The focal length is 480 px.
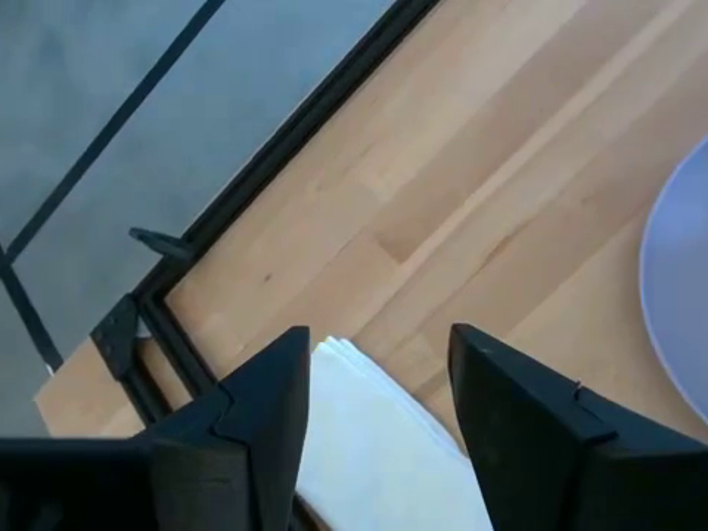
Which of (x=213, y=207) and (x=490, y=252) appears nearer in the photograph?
(x=490, y=252)

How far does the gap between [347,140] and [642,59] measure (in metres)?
0.237

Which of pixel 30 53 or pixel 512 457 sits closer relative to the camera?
pixel 512 457

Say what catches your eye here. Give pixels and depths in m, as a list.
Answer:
- napkin [366, 441]: 0.372 m

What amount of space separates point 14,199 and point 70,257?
43.8cm

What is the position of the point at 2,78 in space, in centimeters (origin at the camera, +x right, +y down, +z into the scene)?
(-156.0, -82.8, 201.9)

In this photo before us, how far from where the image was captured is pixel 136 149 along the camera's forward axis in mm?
1681

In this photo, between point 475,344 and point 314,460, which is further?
point 314,460

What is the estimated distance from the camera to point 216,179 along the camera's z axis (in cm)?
154.3

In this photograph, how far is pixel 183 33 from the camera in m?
1.711

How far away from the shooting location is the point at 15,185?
1864 mm

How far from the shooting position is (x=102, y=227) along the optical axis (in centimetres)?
166.7

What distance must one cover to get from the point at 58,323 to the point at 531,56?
1790 mm

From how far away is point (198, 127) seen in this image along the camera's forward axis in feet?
5.273

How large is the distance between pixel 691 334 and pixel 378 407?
22.0cm

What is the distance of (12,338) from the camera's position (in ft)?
5.633

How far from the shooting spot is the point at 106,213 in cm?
167.5

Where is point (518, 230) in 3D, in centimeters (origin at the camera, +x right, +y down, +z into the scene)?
(12.6, -2.7, 37.6)
